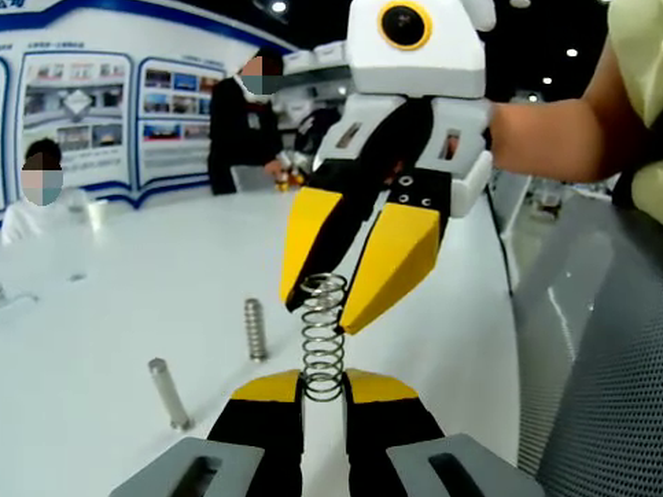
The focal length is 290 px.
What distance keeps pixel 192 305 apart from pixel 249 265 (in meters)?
0.14

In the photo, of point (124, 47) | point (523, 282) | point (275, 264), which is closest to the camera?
point (523, 282)

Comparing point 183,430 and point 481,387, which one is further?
point 481,387

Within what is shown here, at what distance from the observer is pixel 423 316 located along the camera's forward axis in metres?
0.31

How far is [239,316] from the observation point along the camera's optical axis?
0.30 meters

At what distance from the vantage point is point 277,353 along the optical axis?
0.25 m

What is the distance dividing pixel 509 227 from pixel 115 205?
2.45 meters

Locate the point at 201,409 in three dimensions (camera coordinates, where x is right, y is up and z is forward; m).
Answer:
(-0.092, -0.118, 0.172)

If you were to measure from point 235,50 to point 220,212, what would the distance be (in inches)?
96.91

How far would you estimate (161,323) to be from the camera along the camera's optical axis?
0.27 meters

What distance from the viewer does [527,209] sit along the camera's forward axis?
4.23 m

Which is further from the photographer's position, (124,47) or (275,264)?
(124,47)

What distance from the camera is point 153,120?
1.86 meters

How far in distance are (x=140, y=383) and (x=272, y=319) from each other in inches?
6.08

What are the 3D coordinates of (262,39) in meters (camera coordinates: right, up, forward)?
(-0.746, 2.353, 2.597)

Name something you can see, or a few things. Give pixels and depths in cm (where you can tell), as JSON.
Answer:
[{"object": "spring", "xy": [323, 339]}, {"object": "bare pin", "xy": [166, 393], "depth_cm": 13.9}]

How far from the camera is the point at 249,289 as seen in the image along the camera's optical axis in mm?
370

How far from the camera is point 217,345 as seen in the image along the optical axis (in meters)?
0.25
